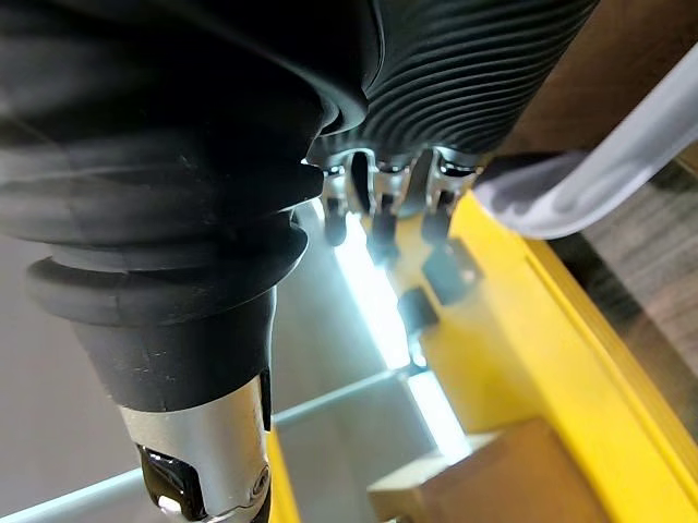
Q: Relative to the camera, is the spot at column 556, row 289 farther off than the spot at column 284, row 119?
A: Yes
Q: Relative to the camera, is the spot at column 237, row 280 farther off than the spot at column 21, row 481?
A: No
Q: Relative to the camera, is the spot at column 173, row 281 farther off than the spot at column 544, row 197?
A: No
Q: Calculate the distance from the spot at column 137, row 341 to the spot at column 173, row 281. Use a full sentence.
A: Going straight from the spot at column 137, row 341 to the spot at column 173, row 281 covers 0.7 in.
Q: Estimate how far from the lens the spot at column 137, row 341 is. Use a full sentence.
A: In this image, the depth of the spot at column 137, row 341 is roughly 2.6 in.
